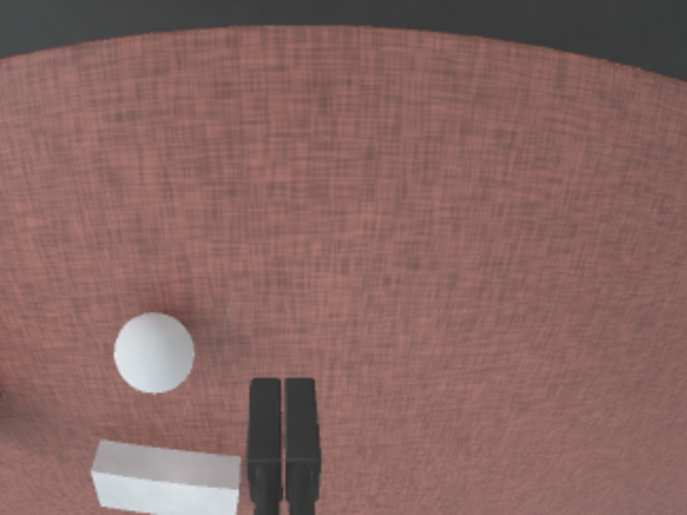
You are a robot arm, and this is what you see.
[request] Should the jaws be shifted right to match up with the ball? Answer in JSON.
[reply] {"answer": false}
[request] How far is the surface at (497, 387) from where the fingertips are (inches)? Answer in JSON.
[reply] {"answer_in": 8.7}
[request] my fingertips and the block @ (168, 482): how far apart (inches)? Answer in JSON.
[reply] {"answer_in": 8.2}
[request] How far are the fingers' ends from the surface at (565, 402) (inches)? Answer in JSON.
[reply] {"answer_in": 11.1}
